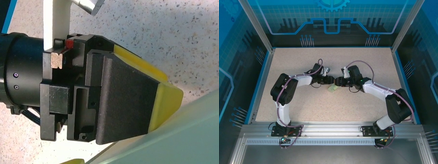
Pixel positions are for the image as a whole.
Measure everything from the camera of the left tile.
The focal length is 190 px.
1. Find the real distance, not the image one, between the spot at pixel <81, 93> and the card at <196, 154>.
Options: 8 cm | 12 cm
8 cm
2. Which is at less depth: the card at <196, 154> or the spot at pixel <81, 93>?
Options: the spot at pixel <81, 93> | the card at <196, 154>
the card at <196, 154>
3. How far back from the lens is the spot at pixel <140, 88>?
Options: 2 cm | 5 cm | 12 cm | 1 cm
12 cm
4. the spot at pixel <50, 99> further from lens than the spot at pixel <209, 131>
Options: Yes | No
Yes
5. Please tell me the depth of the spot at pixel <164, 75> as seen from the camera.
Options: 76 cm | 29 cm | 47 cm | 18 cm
18 cm
